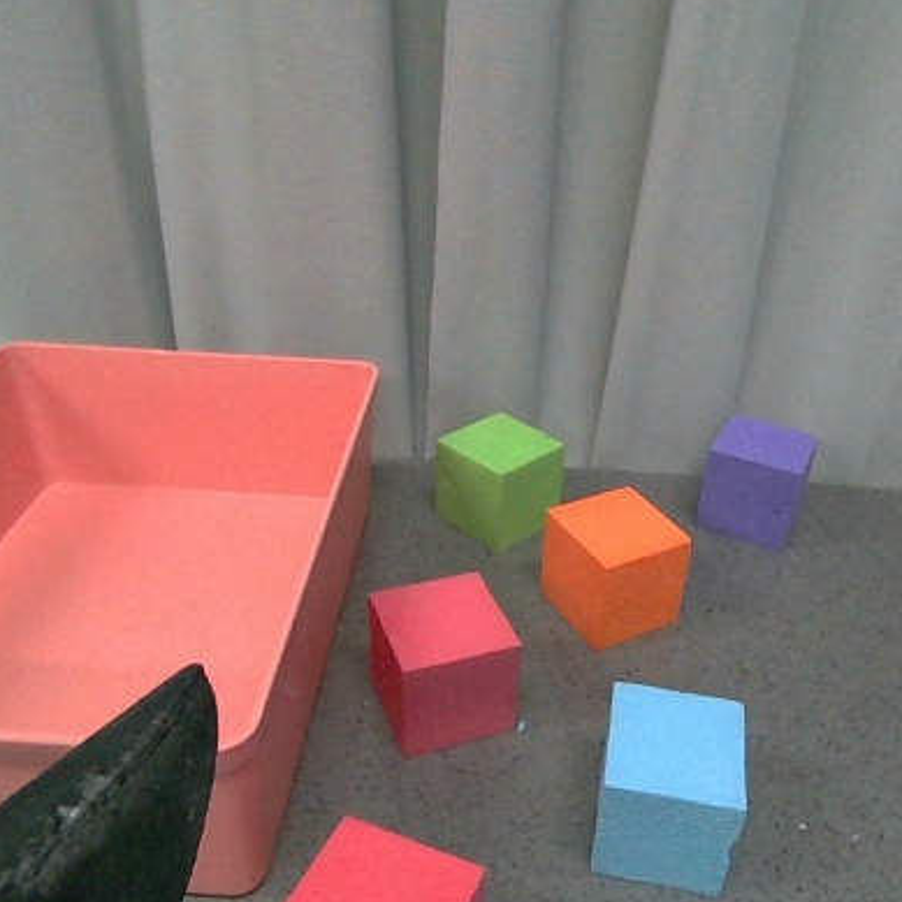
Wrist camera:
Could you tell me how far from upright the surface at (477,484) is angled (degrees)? 1°
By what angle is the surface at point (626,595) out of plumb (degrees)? 1°
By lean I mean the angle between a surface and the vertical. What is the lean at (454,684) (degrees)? 2°
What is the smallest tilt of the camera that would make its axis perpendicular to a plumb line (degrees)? 29°
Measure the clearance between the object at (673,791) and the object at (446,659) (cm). 5.0 cm
